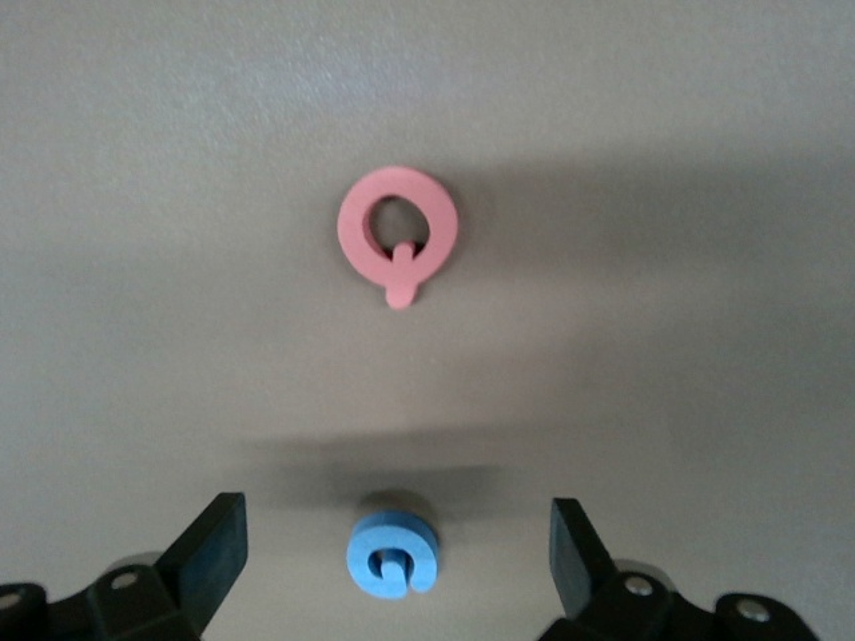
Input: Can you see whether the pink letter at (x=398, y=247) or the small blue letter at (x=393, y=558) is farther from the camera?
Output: The small blue letter
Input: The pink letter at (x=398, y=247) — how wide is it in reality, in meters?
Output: 0.032m
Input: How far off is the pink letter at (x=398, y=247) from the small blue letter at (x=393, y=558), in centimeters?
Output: 11.0cm
